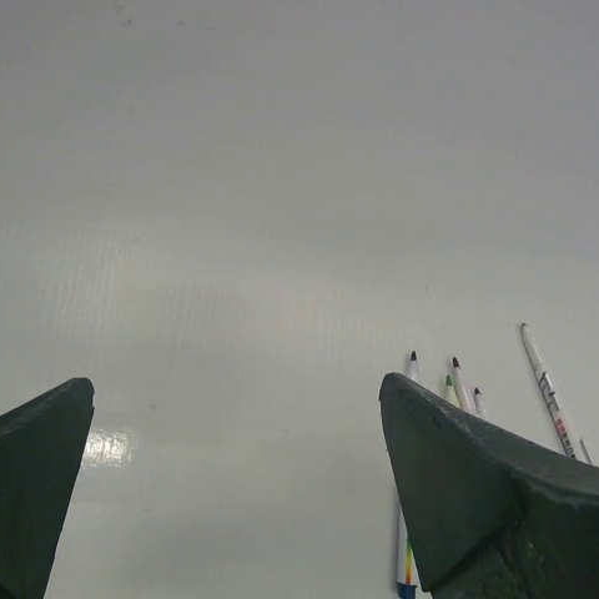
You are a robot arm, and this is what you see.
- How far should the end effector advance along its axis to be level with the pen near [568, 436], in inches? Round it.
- 2 in
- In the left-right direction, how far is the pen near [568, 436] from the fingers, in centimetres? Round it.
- right by 19 cm
